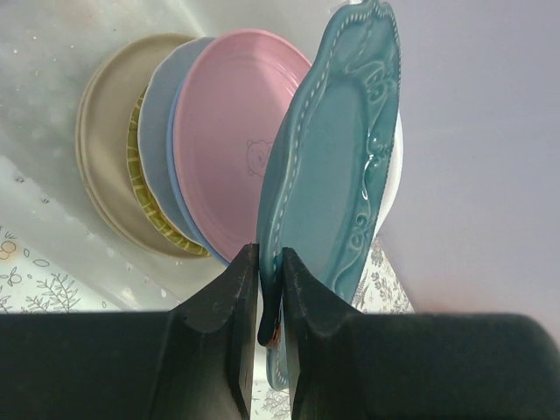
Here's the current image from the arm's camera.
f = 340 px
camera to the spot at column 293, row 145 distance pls 12.1cm.
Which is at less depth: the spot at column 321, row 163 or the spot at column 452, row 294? The closer one is the spot at column 321, row 163.
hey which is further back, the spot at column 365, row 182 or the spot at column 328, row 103 That's the spot at column 365, row 182.
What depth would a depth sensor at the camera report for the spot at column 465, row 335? I'd estimate 3.3cm.
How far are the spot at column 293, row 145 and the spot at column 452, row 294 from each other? Close to 66.8cm.
